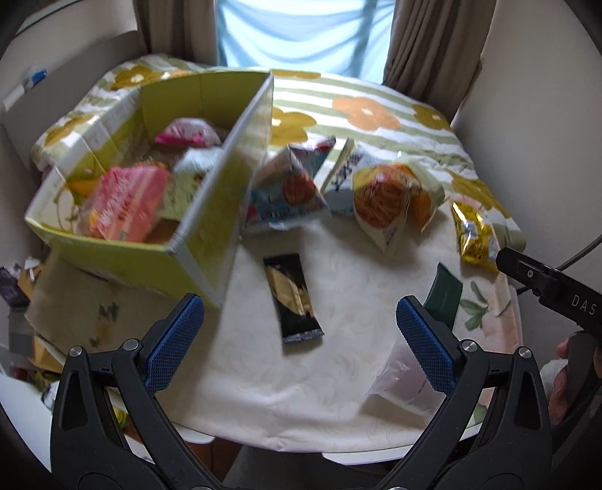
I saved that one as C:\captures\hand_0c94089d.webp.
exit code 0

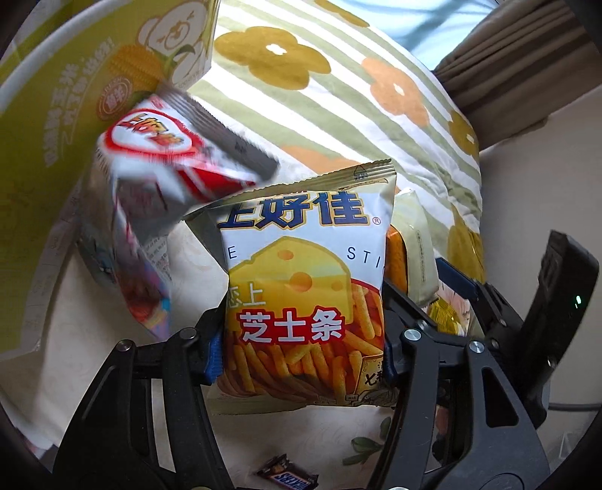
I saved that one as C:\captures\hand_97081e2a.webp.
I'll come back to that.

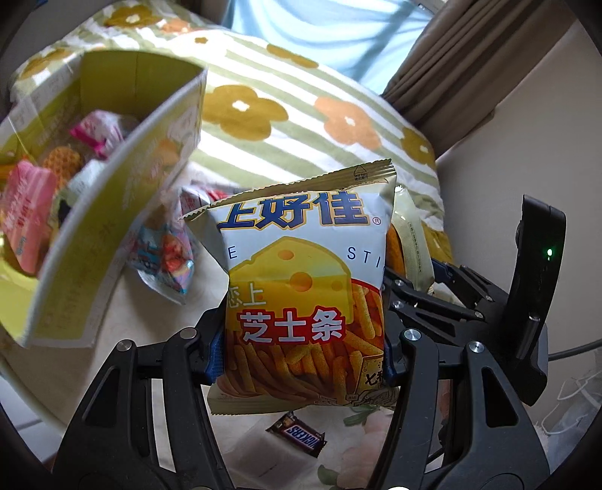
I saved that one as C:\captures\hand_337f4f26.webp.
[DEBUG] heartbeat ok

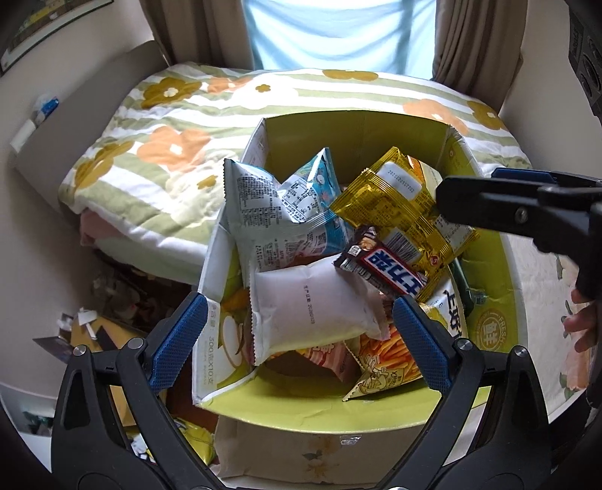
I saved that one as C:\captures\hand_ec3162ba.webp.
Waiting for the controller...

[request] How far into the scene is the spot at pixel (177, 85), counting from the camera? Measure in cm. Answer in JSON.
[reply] {"result_cm": 82.6}
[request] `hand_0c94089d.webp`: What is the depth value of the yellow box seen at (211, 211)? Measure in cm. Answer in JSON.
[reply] {"result_cm": 15.7}
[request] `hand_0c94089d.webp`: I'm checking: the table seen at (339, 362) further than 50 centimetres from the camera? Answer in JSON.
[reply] {"result": false}
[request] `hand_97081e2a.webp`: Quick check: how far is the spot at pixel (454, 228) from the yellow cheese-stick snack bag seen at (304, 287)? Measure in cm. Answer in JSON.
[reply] {"result_cm": 54.2}
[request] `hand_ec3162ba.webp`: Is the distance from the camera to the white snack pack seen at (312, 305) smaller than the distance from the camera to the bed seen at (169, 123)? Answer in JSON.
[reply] {"result": true}
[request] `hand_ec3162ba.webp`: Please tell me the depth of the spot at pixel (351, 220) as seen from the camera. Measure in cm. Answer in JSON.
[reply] {"result_cm": 20.2}
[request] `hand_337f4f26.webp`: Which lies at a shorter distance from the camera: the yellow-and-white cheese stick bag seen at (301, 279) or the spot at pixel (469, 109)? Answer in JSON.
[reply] {"result": "yellow-and-white cheese stick bag seen at (301, 279)"}
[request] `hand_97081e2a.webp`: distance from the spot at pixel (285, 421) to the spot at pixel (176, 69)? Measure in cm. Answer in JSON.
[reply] {"result_cm": 27.8}
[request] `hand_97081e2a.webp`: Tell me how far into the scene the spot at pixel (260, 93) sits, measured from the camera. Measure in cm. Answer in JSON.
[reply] {"result_cm": 40.3}
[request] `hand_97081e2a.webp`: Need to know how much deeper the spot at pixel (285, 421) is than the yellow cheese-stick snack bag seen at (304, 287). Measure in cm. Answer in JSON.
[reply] {"result_cm": 5.9}
